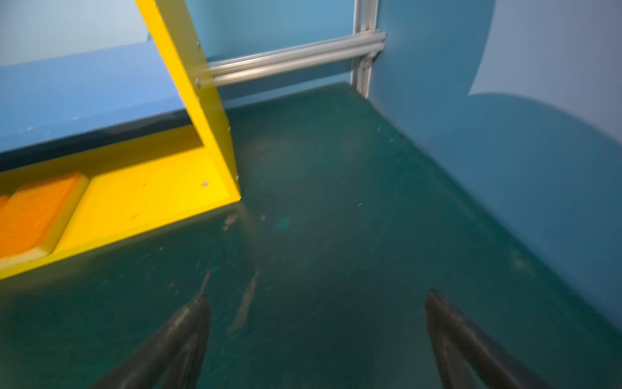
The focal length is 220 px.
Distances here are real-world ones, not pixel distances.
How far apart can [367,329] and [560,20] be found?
0.973ft

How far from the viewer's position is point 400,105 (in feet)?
1.328

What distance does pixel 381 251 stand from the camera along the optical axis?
241 mm

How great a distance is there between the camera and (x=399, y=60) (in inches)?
15.10

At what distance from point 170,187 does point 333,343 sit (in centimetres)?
27.3

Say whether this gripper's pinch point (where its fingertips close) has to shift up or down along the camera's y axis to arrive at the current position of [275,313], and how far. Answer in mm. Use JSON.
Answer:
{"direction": "down", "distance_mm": 68}

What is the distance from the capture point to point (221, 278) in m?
0.231

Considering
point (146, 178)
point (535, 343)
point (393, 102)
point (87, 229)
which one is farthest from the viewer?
point (393, 102)

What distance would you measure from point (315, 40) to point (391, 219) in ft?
1.201

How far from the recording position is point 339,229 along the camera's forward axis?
0.261m

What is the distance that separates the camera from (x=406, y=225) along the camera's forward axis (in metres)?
0.261

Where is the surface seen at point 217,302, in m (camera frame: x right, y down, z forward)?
(-0.094, 0.114, 0.216)

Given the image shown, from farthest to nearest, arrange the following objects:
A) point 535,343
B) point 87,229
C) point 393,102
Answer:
point 393,102, point 87,229, point 535,343

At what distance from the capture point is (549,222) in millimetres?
215

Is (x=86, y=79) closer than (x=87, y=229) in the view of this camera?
Yes

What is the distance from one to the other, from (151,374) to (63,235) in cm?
32.9

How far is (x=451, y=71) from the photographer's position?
0.284 metres

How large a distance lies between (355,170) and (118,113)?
27.2 cm

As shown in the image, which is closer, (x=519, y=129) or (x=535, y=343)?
(x=535, y=343)

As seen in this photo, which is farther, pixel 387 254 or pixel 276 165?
pixel 276 165

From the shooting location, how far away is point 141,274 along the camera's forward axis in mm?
239

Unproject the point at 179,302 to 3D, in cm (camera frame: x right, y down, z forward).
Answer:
(-13.2, 11.5, 21.8)

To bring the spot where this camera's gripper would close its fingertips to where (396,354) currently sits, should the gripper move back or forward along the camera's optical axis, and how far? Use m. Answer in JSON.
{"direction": "forward", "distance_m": 0.087}

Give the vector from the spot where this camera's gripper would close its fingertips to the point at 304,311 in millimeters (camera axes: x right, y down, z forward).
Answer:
(-7, 66, 112)

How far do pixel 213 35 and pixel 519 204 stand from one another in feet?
1.624

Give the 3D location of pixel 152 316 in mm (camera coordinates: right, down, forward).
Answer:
(-155, 124, 211)

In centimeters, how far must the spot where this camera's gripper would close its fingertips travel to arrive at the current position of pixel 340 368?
12.8
